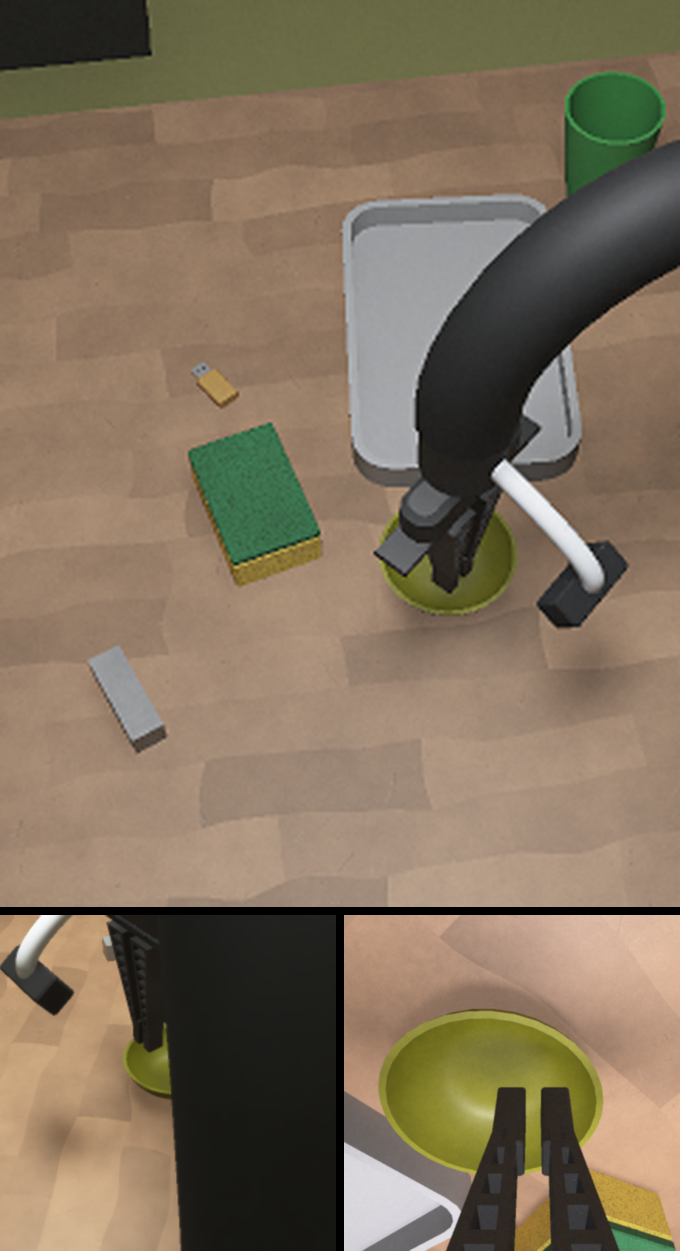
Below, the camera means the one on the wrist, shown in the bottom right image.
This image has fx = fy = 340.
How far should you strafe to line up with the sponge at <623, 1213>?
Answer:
2.1 in to the right.
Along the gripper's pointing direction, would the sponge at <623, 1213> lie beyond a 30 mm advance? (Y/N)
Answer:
N
